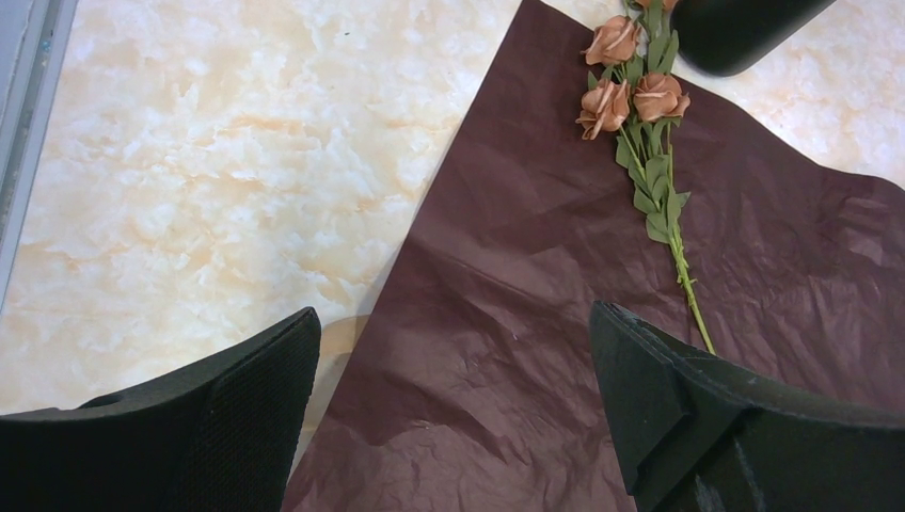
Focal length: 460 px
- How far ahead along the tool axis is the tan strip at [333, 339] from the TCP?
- 9.0 centimeters
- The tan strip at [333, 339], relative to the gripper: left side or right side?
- left
